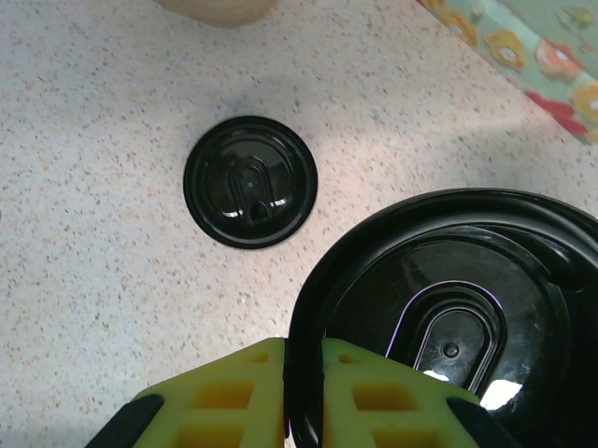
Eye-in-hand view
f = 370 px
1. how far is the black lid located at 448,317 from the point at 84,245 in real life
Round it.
30 cm.
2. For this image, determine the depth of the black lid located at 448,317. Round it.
11 cm.
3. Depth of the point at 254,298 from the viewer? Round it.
31 cm.
